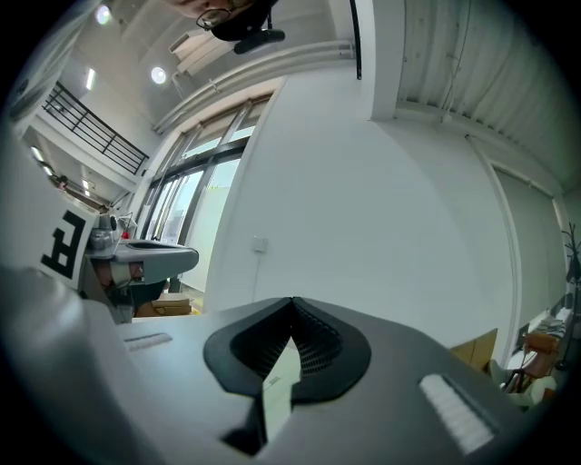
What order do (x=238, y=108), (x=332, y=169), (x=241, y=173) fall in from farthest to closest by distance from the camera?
(x=238, y=108) > (x=241, y=173) > (x=332, y=169)

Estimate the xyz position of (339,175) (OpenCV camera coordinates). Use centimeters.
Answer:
(30.0, -33.9, 80.9)

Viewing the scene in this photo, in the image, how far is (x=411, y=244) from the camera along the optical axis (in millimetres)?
575

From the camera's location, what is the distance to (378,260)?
23.89 inches

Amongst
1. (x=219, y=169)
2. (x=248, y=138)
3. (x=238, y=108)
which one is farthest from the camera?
(x=238, y=108)

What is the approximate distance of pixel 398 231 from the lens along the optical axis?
0.615 m

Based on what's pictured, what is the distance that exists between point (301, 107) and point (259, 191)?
1.120 metres

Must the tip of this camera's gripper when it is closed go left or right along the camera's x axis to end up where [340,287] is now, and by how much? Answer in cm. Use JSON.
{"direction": "right", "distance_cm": 24.1}

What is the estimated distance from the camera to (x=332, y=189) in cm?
79.5

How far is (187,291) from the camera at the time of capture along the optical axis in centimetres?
128.0

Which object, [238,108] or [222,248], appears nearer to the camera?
[222,248]

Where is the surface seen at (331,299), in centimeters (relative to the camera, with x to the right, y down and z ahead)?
(19.0, 33.7, 60.8)

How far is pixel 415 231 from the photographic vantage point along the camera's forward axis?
1.928 feet

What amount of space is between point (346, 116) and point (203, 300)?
1846 millimetres

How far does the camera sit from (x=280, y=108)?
1.300 m

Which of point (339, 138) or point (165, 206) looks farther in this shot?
point (165, 206)

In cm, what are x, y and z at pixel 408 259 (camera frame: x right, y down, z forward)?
(58.4, 15.0, 56.0)

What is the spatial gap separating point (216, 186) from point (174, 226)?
2.813 ft

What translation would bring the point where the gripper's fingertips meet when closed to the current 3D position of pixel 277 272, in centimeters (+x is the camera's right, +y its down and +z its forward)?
(-7.6, 18.2, 62.8)

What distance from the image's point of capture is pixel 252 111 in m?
2.304

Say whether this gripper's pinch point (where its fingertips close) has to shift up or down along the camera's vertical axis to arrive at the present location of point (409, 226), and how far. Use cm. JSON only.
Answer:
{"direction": "up", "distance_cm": 6.8}

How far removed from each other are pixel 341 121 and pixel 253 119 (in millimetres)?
1989

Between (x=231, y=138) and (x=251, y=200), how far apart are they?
188.1 centimetres

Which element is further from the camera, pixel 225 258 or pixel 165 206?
pixel 165 206

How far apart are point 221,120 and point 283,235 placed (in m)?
3.541

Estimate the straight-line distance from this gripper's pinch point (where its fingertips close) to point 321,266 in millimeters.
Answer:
607

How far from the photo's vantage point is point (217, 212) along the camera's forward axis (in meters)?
1.472
